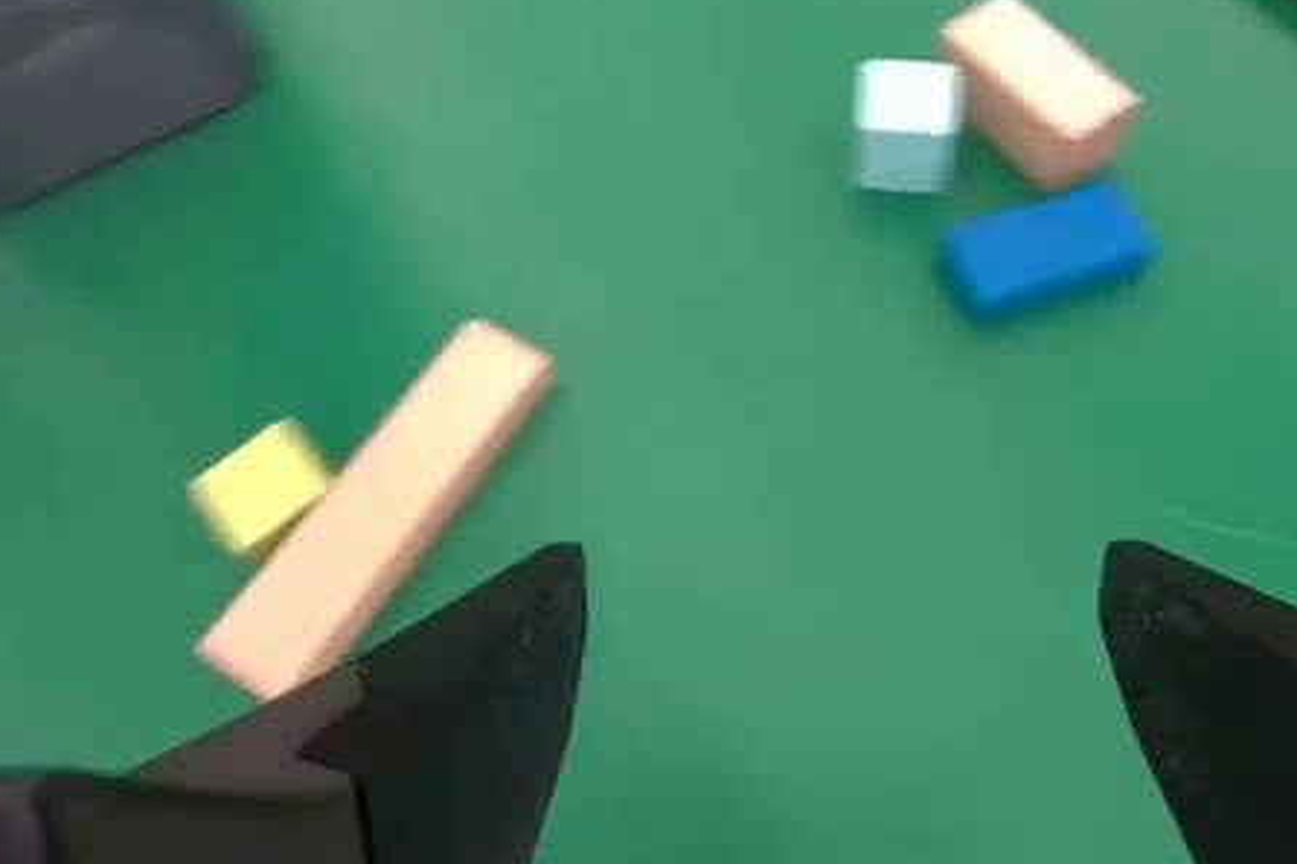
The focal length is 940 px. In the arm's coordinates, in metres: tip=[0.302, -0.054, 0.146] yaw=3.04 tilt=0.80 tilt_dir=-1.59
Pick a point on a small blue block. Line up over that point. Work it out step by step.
Small blue block: at (1057, 248)
Going straight down, the gripper lands at: (837, 737)
Error right in the picture ≈ 0.073 m
Error up in the picture ≈ 0.142 m
Picture right, in the arm's axes = (cos(yaw), sin(yaw)) = (cos(3.04), sin(3.04)) = (-0.995, 0.101)
Picture up, in the arm's axes = (-sin(yaw), cos(yaw)) = (-0.101, -0.995)
Move = error right · picture right + error up · picture up = 0.073 · (-0.995, 0.101) + 0.142 · (-0.101, -0.995) = (-0.087, -0.134) m
New position = tip + move = (0.302, -0.054) + (-0.087, -0.134) = (0.215, -0.188) m
Distance to move = √((-0.087)² + (-0.134)²) = 0.160 m
Lined up before the move (within 0.02 m)? 0.160 ≥ 0.02, so no
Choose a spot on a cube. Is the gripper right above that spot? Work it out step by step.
Cube: at (908, 91)
Going straight down, the gripper lands at: (837, 737)
Error right in the picture ≈ 0.029 m
Error up in the picture ≈ 0.194 m
Picture right, in the arm's axes = (cos(yaw), sin(yaw)) = (cos(3.04), sin(3.04)) = (-0.995, 0.101)
Picture up, in the arm's axes = (-sin(yaw), cos(yaw)) = (-0.101, -0.995)
Move = error right · picture right + error up · picture up = 0.029 · (-0.995, 0.101) + 0.194 · (-0.101, -0.995) = (-0.048, -0.190) m
New position = tip + move = (0.302, -0.054) + (-0.048, -0.190) = (0.254, -0.244) m
Distance to move = √((-0.048)² + (-0.190)²) = 0.196 m
Lined up (within 0.02 m)? 0.196 ≥ 0.02, so no
